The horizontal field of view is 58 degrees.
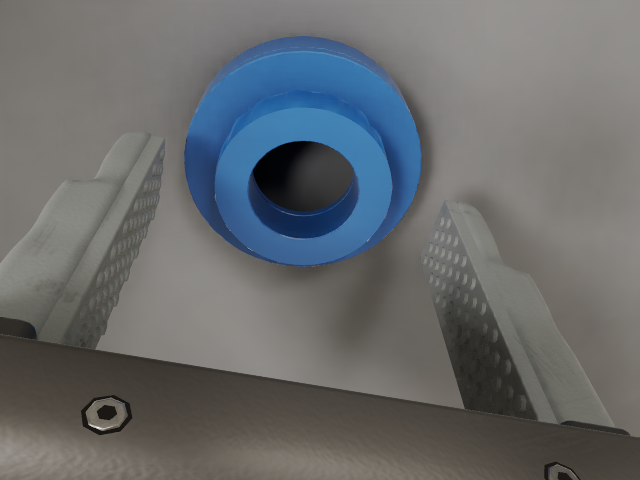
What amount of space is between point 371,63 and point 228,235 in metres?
0.066

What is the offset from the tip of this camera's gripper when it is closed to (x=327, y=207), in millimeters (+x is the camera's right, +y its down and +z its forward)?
(7, 0, 21)

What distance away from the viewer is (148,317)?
0.701ft

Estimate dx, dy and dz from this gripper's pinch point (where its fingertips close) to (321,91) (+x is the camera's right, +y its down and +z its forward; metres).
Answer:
(0.005, -0.029, 0.000)

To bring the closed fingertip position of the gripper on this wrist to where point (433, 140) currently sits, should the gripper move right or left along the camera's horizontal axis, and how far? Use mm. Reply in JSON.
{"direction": "right", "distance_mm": 40}

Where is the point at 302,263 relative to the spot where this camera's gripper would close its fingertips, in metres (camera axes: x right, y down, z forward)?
(0.000, 0.017, 0.014)

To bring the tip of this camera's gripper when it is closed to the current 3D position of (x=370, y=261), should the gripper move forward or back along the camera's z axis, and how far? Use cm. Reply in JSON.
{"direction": "forward", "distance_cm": 5.0}

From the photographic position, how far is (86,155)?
0.583 ft

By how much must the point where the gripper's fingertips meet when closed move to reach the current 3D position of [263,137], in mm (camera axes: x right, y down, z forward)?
(-9, -16, -7)

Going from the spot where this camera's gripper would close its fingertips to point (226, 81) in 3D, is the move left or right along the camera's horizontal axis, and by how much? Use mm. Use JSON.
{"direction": "left", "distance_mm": 20}

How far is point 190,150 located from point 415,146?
0.207 feet

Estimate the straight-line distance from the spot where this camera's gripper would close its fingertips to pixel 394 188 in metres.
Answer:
0.032

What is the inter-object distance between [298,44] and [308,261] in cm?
6.0

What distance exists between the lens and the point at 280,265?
0.664ft

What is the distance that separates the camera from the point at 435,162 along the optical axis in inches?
7.17

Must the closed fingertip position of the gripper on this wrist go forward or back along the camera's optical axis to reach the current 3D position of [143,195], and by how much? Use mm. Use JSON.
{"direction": "back", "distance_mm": 27}

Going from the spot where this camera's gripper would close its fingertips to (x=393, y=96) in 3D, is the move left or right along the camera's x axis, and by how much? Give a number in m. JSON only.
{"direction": "right", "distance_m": 0.025}

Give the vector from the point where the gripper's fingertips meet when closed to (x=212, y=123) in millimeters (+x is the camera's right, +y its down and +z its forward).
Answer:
(-24, -22, 4)

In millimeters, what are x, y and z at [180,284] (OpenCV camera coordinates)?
(-50, 16, 206)

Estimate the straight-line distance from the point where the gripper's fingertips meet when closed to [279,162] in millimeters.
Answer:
33
